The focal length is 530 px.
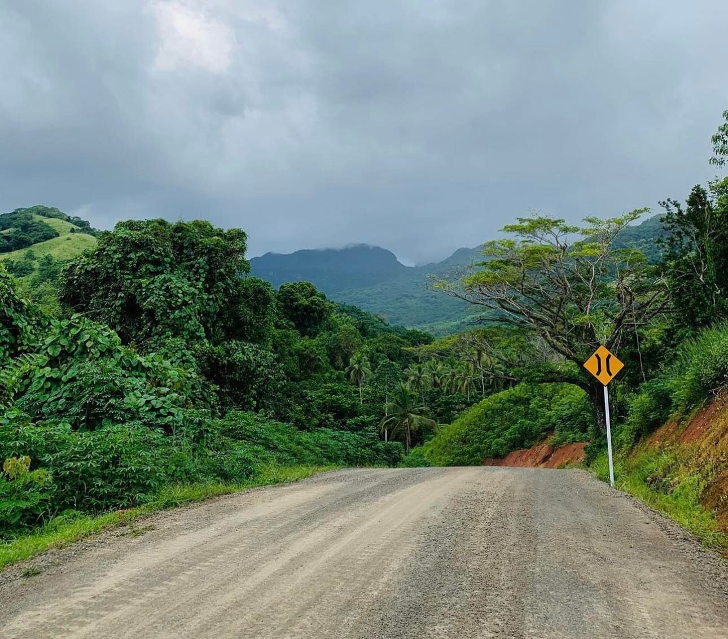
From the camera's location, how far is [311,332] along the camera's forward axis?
64.8m

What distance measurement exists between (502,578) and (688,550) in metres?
2.23

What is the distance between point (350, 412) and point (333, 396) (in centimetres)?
252

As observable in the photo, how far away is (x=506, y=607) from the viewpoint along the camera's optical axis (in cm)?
363

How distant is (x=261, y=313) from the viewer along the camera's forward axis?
21.5 meters

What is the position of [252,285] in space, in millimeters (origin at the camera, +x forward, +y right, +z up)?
(20797, -4384, 1321)

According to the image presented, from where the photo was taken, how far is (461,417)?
44438mm

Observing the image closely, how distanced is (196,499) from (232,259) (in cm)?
1271

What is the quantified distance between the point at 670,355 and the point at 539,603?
1604 cm

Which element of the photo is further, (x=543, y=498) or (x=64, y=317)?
(x=64, y=317)

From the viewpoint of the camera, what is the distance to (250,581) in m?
4.19

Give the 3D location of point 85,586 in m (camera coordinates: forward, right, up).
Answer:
(4.15, -2.18, -2.10)

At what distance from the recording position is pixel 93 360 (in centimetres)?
1116

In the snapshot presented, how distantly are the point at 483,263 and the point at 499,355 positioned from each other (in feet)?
12.1

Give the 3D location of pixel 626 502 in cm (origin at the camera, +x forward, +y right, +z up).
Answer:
(809, 401, -279)

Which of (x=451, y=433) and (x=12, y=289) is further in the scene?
(x=451, y=433)

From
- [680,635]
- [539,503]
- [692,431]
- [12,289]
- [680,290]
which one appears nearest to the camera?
[680,635]

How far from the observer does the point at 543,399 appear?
3731 centimetres

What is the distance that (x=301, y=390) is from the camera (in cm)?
2953

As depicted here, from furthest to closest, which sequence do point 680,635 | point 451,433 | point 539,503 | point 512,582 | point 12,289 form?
1. point 451,433
2. point 12,289
3. point 539,503
4. point 512,582
5. point 680,635

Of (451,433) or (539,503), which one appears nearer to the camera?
(539,503)

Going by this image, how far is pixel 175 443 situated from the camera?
9586 mm

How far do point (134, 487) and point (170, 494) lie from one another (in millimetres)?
523
